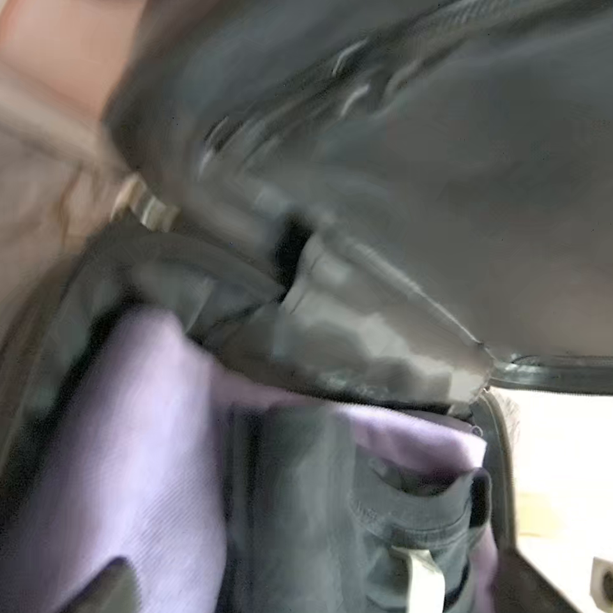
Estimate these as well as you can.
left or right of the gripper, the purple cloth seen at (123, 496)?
left

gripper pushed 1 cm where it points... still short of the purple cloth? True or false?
true

